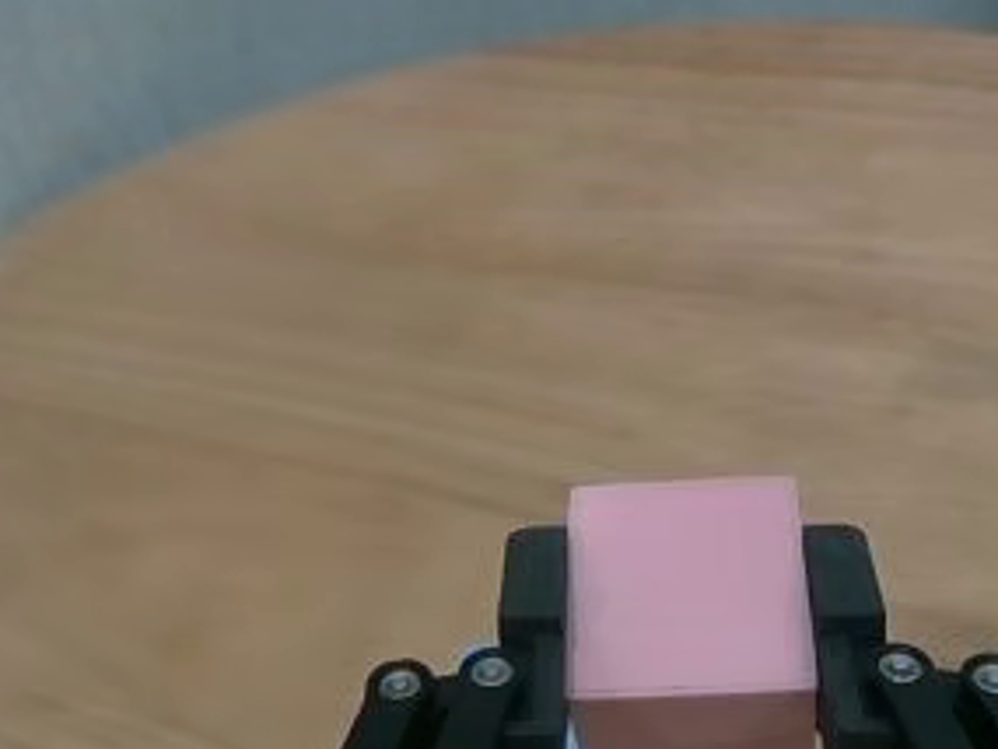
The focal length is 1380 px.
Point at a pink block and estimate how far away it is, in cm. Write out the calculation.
Pixel: (691, 600)
Edges: (569, 638), (810, 638)
Size in pixels = 810 - 569 = 241 px
Physical size ≈ 2.9 cm
Depth = focal length * physical size / size in pixels = 1380 * 2.9 / 241 = 16.6 cm
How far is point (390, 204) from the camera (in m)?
0.451
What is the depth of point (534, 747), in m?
0.143
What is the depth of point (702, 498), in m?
0.179
